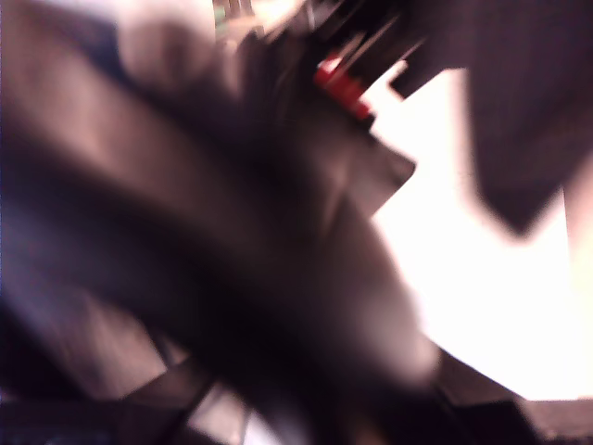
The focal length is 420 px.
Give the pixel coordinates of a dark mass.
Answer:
(233, 260)

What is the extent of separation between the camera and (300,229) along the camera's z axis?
92 mm
